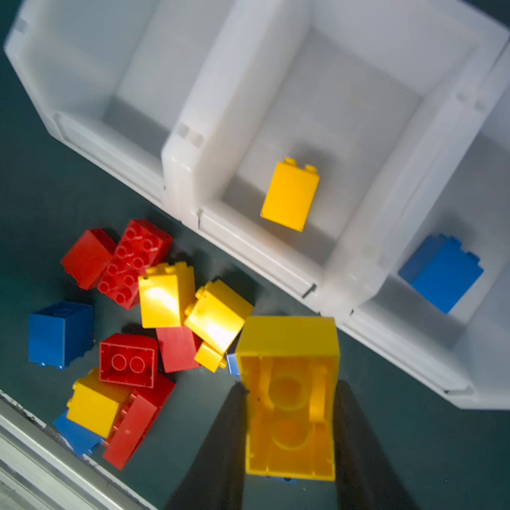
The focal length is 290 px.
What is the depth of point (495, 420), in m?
0.239
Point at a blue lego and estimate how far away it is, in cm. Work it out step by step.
Pixel: (440, 270)
Edges: (421, 294), (461, 248)
Size in the image = sqrt((461 - 421)**2 + (294 - 248)**2) = 61 px
Real size ~ 4.0 cm
Distance from the camera = focal length * real size / size in the image = 290 * 4.0 / 61 = 19.0 cm
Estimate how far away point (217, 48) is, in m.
0.157
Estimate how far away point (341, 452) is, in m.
0.078
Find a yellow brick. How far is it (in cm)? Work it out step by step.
Pixel: (168, 284)
Edges: (165, 264), (169, 326)
Size in the image = sqrt((169 - 165)**2 + (326 - 264)**2) = 62 px
Real size ~ 4.6 cm
Distance from the camera = focal length * real size / size in the image = 290 * 4.6 / 62 = 21.5 cm
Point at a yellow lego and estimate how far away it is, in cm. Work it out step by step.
Pixel: (290, 195)
Edges: (269, 186), (312, 200)
Size in the image = sqrt((312 - 269)**2 + (200 - 186)**2) = 45 px
Real size ~ 3.2 cm
Distance from the camera = focal length * real size / size in the image = 290 * 3.2 / 45 = 20.6 cm
